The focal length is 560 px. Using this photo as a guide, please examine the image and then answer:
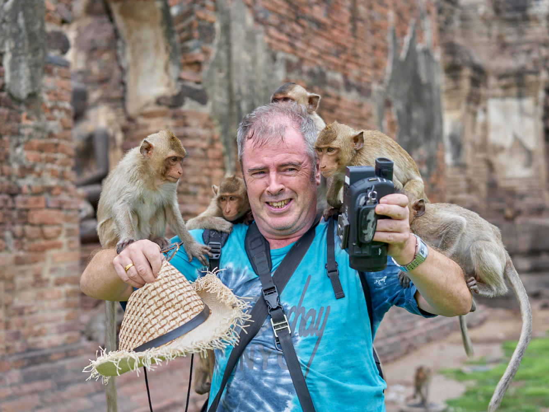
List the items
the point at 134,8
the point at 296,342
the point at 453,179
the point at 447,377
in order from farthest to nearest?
the point at 453,179, the point at 447,377, the point at 134,8, the point at 296,342

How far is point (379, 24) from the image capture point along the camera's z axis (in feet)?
28.1

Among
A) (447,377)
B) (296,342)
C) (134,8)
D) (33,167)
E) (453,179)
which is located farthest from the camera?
(453,179)

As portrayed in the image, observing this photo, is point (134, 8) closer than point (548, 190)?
Yes

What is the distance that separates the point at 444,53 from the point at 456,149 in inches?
90.1

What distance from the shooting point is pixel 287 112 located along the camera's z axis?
7.98 feet

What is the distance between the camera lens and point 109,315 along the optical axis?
2.84 meters

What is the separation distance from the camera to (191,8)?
532cm

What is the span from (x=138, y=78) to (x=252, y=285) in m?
3.90

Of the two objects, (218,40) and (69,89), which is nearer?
(69,89)

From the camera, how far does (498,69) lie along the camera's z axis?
1430cm

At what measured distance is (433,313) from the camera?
2.17 meters

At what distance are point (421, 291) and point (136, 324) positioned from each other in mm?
1011

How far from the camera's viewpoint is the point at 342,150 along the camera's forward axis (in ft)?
9.04

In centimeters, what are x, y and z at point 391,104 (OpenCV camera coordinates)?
(189, -164, 891)

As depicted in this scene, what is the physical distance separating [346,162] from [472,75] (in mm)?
11611

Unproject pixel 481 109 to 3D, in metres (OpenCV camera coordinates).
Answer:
(5.37, -2.51, 14.38)

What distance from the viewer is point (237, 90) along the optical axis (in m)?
5.80

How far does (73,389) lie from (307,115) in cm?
303

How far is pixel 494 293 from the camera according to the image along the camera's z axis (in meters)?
2.61

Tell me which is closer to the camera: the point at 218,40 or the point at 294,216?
the point at 294,216

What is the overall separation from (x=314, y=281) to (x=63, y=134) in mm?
3201

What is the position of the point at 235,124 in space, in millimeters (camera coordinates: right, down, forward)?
(-401, -845, 5775)
